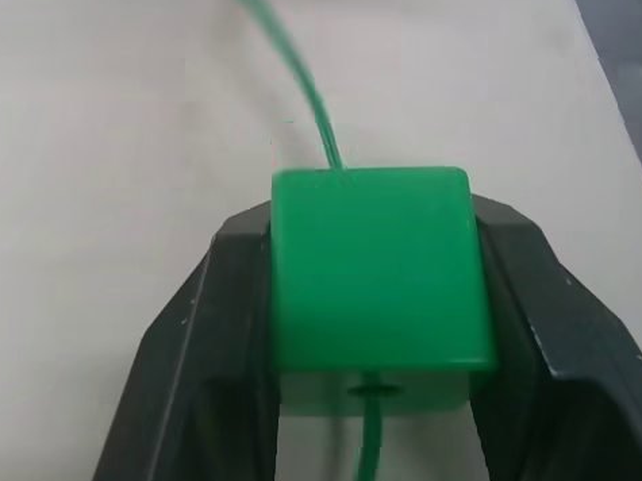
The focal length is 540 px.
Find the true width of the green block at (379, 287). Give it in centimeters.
2.8 centimeters.
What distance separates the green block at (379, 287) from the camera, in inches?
2.7 inches.
